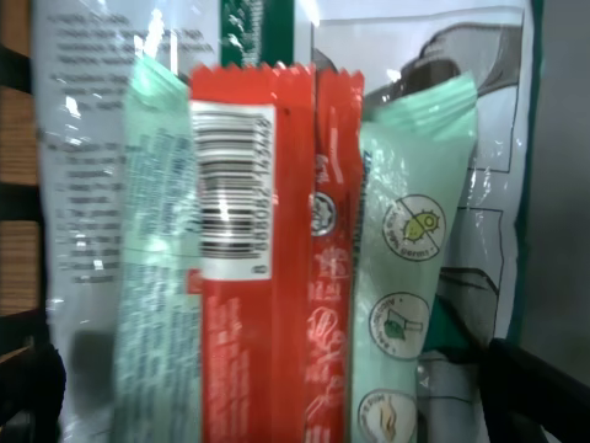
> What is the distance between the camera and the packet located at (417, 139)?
around 7.9 centimetres
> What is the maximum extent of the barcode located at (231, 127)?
around 3.2 centimetres
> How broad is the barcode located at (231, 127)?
around 1.4 centimetres
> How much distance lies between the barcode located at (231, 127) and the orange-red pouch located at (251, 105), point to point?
around 0.5 centimetres
